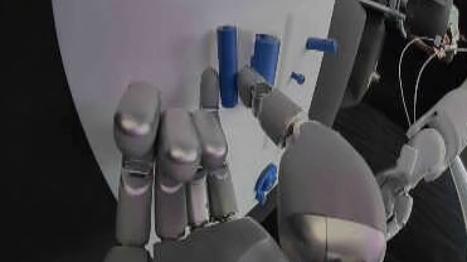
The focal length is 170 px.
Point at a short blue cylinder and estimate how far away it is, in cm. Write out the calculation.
Pixel: (266, 54)
Opposite edges: (252, 57), (277, 61)
Apparent size = √((277 - 252)² + (61 - 57)²) = 25 px
Real size ≈ 2.4 cm
Depth = focal length × real size / apparent size = 170 × 2.4 / 25 = 16.3 cm
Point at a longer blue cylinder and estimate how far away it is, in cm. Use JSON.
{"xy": [229, 66], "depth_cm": 12.6}
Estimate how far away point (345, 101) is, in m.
1.30
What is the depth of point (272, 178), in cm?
33.3
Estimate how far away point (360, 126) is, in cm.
194.1
